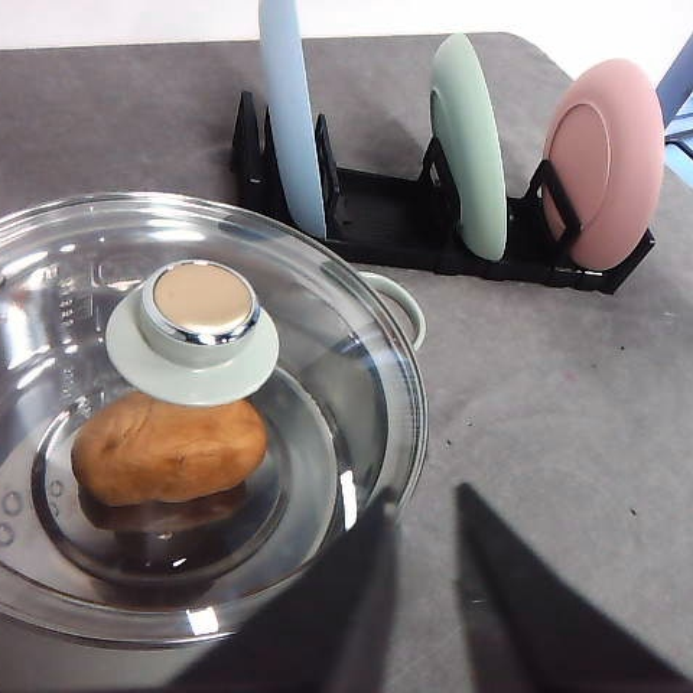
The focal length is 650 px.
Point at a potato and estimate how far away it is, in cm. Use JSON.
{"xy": [146, 448], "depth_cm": 32.6}
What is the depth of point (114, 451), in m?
0.324
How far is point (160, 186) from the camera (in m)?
0.575
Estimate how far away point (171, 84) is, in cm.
66.9
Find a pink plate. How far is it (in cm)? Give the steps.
Position in the image: (605, 143)
Endpoints: (604, 62), (604, 269)
Apparent size = 269 - 62 = 207 px
Physical size: about 18.9 cm
Distance = focal length * physical size / apparent size = 650 * 18.9 / 207 = 59.3 cm
